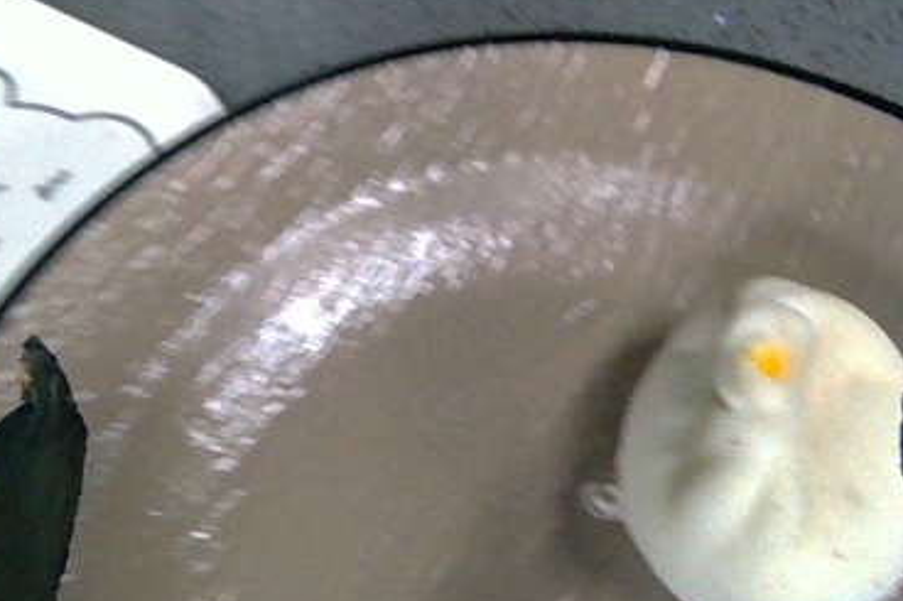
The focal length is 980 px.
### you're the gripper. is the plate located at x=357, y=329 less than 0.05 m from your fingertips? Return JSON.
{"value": false}

